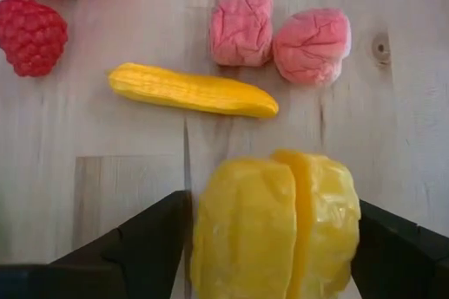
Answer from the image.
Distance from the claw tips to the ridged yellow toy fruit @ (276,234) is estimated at 3 cm.
